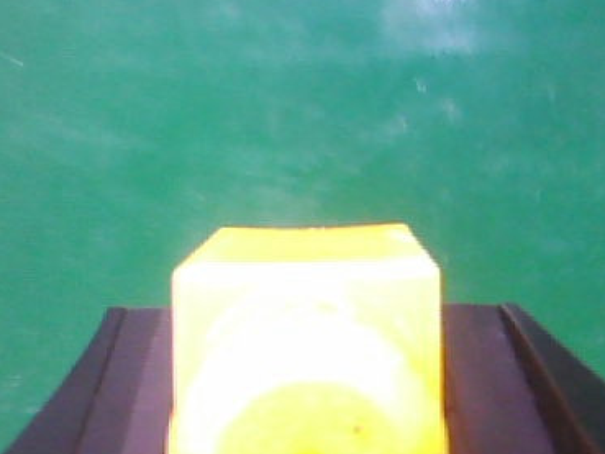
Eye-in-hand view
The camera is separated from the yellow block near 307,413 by 83 millimeters.
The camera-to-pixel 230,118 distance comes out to 194 millimeters.
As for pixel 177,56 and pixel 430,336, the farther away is pixel 177,56.
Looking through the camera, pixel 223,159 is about 194 millimeters away.
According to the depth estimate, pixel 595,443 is 85 millimeters from the camera.
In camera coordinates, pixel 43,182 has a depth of 196 millimeters.
